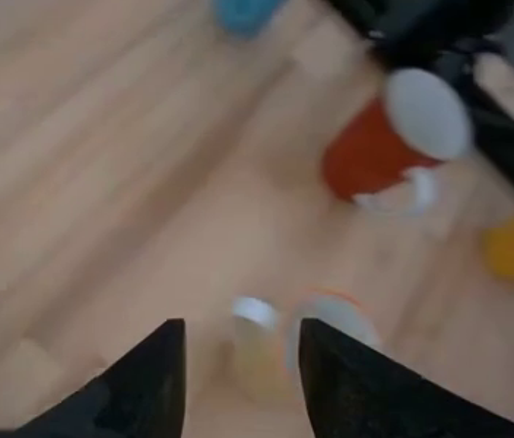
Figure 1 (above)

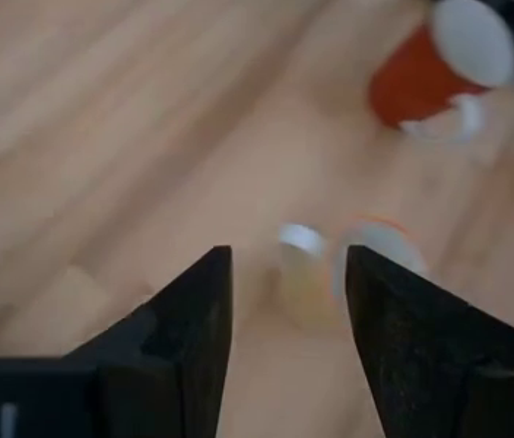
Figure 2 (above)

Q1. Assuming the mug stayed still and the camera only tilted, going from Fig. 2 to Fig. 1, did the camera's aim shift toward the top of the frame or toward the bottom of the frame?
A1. Toward the top of the frame.

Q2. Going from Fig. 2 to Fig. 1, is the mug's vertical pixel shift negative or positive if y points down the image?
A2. Positive.

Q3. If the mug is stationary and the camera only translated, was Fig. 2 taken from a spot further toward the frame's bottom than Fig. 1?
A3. Yes.

